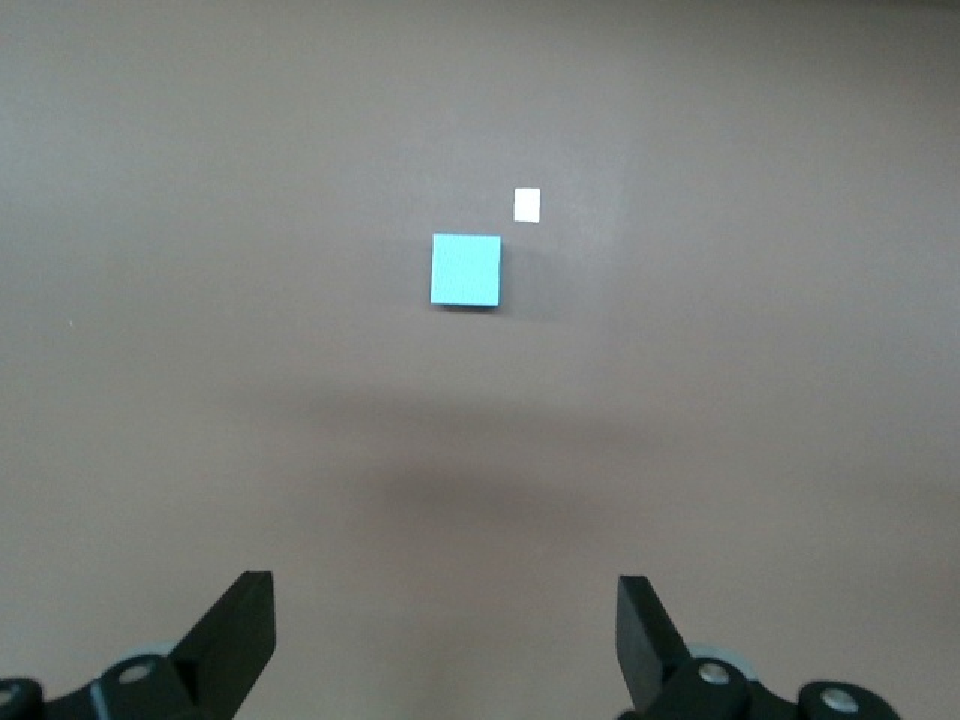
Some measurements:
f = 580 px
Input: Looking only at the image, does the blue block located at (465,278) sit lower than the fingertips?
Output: No.
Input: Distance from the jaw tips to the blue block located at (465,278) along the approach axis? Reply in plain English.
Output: Moving straight along its axis, the tool tip reaches the level of the blue block located at (465,278) after 378 mm.
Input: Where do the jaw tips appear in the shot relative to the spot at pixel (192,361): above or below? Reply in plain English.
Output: In the shot, the jaw tips are below the spot at pixel (192,361).
